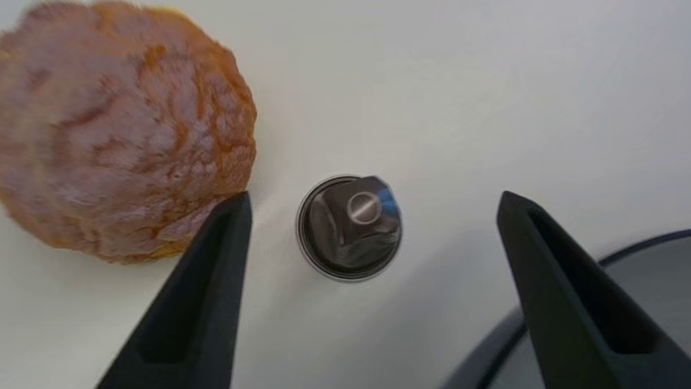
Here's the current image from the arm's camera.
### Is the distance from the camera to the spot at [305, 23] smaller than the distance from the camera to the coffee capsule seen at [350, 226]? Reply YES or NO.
NO.

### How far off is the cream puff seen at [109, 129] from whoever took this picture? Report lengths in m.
Roughly 0.112 metres.

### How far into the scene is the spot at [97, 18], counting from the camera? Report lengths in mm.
About 118 millimetres from the camera.

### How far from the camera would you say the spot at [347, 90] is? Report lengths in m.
It's 0.181 metres away.

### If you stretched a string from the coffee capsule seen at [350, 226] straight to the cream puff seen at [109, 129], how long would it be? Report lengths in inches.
Roughly 2.7 inches in a straight line.

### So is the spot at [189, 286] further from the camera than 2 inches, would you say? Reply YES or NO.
YES.

